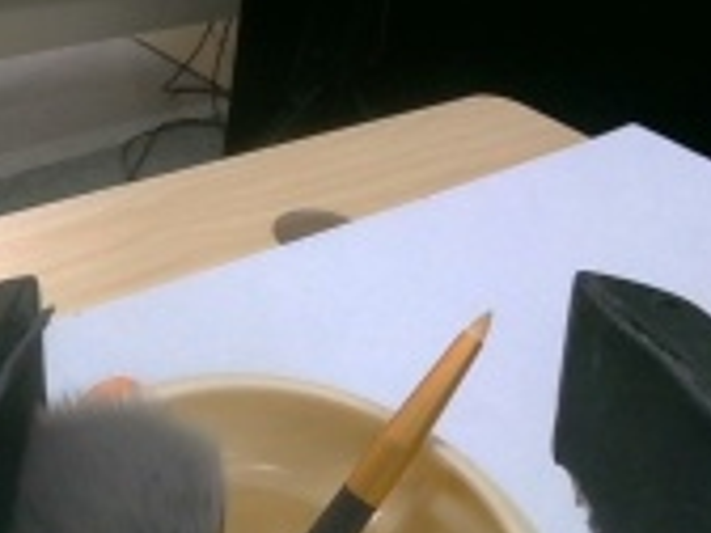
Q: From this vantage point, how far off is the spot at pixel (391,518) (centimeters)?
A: Roughly 17.8 cm.
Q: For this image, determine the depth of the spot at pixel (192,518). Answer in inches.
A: Estimated at 3.2 in.
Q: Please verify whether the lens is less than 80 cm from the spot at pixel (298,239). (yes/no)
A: Yes.
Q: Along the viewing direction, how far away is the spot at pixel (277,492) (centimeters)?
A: The camera is 18.2 cm from the spot at pixel (277,492).
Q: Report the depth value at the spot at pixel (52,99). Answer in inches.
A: Depth: 70.7 in.
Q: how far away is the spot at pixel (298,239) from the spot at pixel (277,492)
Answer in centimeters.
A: Roughly 23.1 cm.
